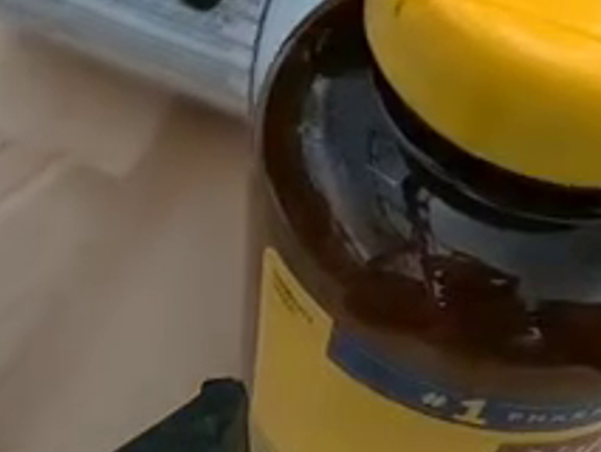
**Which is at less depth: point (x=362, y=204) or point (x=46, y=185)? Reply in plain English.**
Point (x=362, y=204), by the look of it.

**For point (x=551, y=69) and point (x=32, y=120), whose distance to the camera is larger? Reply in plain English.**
point (x=32, y=120)

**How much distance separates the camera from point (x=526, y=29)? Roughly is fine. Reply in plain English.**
Maybe 0.09 m.

